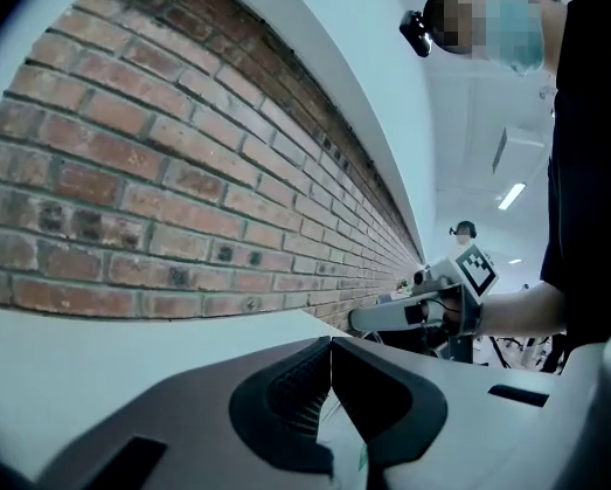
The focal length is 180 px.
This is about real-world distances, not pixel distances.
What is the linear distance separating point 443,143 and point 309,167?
3.16 metres

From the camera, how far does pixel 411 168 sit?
0.94 metres

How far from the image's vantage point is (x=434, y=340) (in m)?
0.17

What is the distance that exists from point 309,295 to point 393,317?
481mm

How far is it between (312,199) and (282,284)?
11.16 inches

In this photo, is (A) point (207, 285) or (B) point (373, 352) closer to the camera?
(B) point (373, 352)

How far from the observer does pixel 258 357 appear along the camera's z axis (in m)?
0.07

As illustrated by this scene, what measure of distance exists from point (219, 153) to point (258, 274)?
0.959 ft

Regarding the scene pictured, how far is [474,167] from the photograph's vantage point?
88.98 inches

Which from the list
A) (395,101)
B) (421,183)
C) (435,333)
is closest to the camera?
(435,333)

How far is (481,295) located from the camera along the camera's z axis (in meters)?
0.14

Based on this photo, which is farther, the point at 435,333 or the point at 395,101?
the point at 395,101

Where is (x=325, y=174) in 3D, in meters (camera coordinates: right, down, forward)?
(0.064, -0.242, 0.583)

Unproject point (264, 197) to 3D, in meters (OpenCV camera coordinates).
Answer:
(-0.101, -0.117, 0.428)

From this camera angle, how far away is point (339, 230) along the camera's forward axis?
716 millimetres

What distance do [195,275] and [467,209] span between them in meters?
5.32

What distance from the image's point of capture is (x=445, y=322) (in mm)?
157

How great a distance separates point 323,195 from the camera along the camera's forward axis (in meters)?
0.59

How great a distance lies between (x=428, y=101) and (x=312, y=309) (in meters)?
2.26

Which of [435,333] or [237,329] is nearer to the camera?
[435,333]

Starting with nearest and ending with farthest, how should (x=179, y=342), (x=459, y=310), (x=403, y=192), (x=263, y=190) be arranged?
(x=459, y=310) → (x=179, y=342) → (x=263, y=190) → (x=403, y=192)

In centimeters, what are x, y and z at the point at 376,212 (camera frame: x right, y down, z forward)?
(42.4, -20.2, 99.5)

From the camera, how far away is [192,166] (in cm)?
29.5
